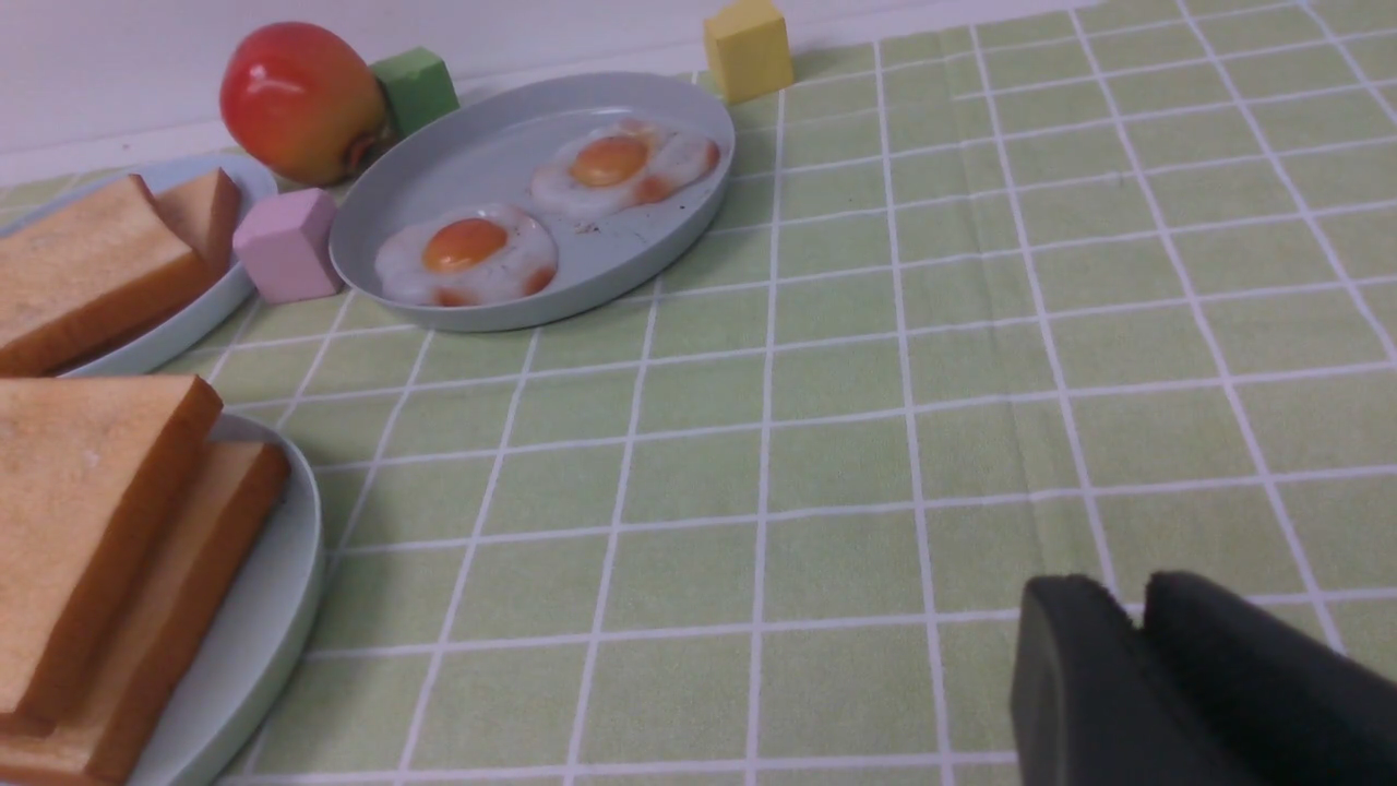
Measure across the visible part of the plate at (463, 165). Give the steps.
Physical size: about 18.4 cm
Opposite edges: (337, 270), (735, 138)
Apparent size = sqrt((735 - 337)^2 + (270 - 138)^2) = 419 px
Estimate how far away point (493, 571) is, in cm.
31.2
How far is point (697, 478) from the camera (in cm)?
32.2
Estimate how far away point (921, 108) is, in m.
0.458
